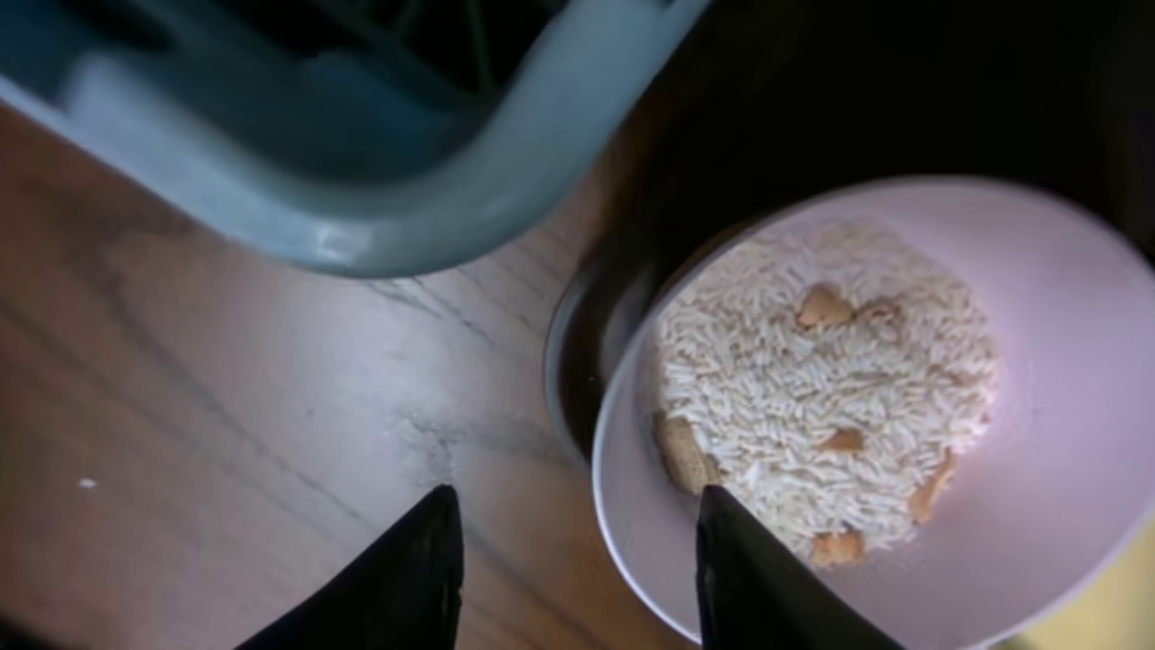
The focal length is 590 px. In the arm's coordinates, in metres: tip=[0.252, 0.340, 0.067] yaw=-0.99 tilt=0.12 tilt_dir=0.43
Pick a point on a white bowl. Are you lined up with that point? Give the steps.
White bowl: at (1083, 325)
Going straight down, the gripper lands at: (568, 380)
Error right in the image ≈ 0.123 m
Error up in the image ≈ 0.020 m
Image right, in the arm's axes = (cos(yaw), sin(yaw)) = (cos(-0.99), sin(-0.99)) = (0.549, -0.836)
Image up, in the arm's axes = (-sin(yaw), cos(yaw)) = (0.836, 0.549)
Move = error right * image right + error up * image up = 0.123 * (0.549, -0.836) + 0.020 * (0.836, 0.549) = (0.084, -0.092) m
Goal = tip + move = (0.252, 0.340) + (0.084, -0.092) = (0.336, 0.248) m
Length of the move = sqrt(0.084^2 + (-0.092)^2) = 0.125 m
Lined up (within 0.02 m)? 0.125 >= 0.02, so no
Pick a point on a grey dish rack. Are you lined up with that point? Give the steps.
Grey dish rack: at (361, 163)
Going straight down, the gripper lands at: (568, 380)
Error right in the image ≈ -0.022 m
Error up in the image ≈ 0.059 m
Image right, in the arm's axes = (cos(yaw), sin(yaw)) = (cos(-0.99), sin(-0.99)) = (0.549, -0.836)
Image up, in the arm's axes = (-sin(yaw), cos(yaw)) = (0.836, 0.549)
Move = error right * image right + error up * image up = -0.022 * (0.549, -0.836) + 0.059 * (0.836, 0.549) = (0.037, 0.051) m
Goal = tip + move = (0.252, 0.340) + (0.037, 0.051) = (0.289, 0.391) m
Length of the move = sqrt(0.037^2 + 0.051^2) = 0.063 m
Lined up (within 0.02 m)? 0.063 >= 0.02, so no
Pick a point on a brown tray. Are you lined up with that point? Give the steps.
Brown tray: at (578, 343)
Going straight down, the gripper lands at: (568, 380)
Error right in the image ≈ 0.002 m
Error up in the image ≈ 0.009 m
Image right, in the arm's axes = (cos(yaw), sin(yaw)) = (cos(-0.99), sin(-0.99)) = (0.549, -0.836)
Image up, in the arm's axes = (-sin(yaw), cos(yaw)) = (0.836, 0.549)
Move = error right * image right + error up * image up = 0.002 * (0.549, -0.836) + 0.009 * (0.836, 0.549) = (0.009, 0.003) m
Goal = tip + move = (0.252, 0.340) + (0.009, 0.003) = (0.261, 0.343) m
Length of the move = sqrt(0.009^2 + 0.003^2) = 0.009 m
Lined up (within 0.02 m)? 0.009 < 0.02, so yes
